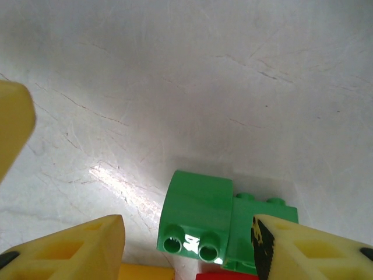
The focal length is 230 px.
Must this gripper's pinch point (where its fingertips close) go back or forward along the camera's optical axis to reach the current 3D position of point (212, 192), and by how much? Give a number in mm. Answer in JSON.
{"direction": "forward", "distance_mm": 22}

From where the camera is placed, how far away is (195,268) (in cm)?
13.6

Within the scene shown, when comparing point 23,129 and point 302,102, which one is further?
point 302,102

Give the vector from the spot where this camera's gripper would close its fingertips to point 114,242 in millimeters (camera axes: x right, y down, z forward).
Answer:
(-26, 2, -11)

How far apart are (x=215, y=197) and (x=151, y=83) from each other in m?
0.068

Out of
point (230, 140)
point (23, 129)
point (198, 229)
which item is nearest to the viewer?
point (23, 129)

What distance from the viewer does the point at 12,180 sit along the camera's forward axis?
14.7 centimetres

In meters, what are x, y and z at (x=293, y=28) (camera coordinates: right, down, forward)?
(0.053, -0.054, 0.109)

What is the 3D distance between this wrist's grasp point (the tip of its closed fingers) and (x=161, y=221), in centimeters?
1.6

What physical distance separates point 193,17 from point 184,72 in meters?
0.028

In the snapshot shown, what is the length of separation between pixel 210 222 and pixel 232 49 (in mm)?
84

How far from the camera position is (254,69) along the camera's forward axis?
0.114m

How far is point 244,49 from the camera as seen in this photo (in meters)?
0.114

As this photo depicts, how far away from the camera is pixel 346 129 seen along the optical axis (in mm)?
112

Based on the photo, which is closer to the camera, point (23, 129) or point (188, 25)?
point (23, 129)

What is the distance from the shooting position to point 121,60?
12.4cm

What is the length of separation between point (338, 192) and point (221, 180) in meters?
0.060

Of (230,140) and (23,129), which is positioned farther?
(230,140)

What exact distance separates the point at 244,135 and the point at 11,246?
17.1 centimetres

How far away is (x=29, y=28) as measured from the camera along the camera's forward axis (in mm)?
130

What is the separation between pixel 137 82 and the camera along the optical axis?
0.125 metres

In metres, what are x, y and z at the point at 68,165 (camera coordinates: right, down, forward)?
(-0.070, 0.015, 0.139)

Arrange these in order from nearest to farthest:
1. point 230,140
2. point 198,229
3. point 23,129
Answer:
point 23,129, point 198,229, point 230,140

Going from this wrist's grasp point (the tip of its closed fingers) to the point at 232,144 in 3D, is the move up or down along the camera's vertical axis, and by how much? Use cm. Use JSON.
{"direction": "up", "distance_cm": 3.3}

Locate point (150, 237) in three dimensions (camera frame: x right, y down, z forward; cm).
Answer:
(-2.0, 5.8, 13.8)

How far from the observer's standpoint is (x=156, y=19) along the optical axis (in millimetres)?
118

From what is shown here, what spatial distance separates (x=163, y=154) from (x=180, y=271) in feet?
0.237
